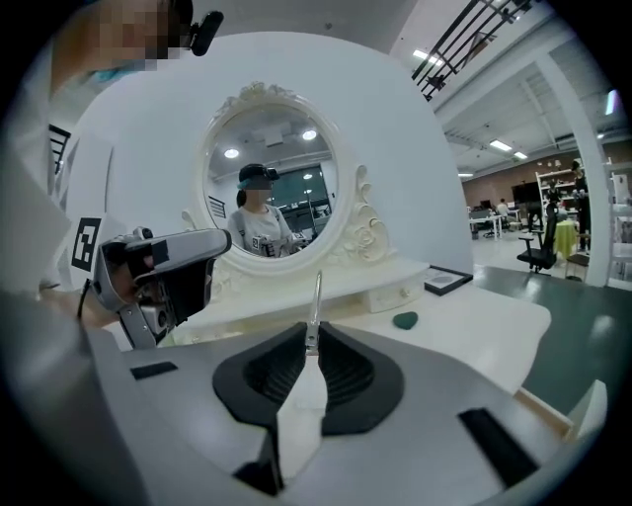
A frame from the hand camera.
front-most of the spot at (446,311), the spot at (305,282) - the spot at (446,311)
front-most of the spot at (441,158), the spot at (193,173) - the spot at (193,173)
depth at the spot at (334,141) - 0.421 m
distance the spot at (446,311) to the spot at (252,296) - 0.525 m
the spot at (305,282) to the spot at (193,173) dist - 0.519 m
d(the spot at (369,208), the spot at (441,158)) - 0.508 m
